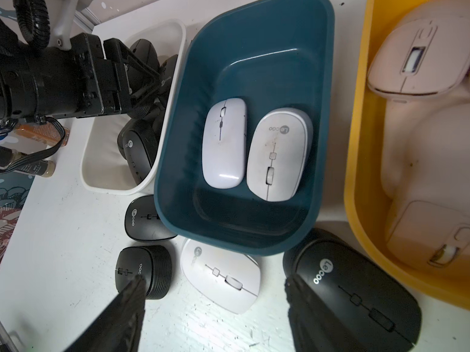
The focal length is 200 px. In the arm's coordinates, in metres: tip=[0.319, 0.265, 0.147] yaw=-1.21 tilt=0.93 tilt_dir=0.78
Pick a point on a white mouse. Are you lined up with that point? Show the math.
White mouse: pixel (228, 272)
Going straight down, the gripper lands at: (280, 267)
Offset right in the image ≈ -0.045 m
Offset up in the image ≈ -0.006 m
Image right, in the arm's axes = (cos(yaw), sin(yaw)) = (cos(-1.21), sin(-1.21)) = (0.353, -0.936)
Image up, in the arm's axes = (-sin(yaw), cos(yaw)) = (0.936, 0.353)
Move = offset right × image right + offset up × image up = -0.045 × (0.353, -0.936) + (-0.006) × (0.936, 0.353) = (-0.022, 0.040) m
Goal = tip + move = (0.319, 0.265) + (-0.022, 0.040) = (0.297, 0.305) m
Distance to move = √((-0.022)² + 0.040²) = 0.046 m
Lined up (within 0.02 m)? 0.046 ≥ 0.02, so no
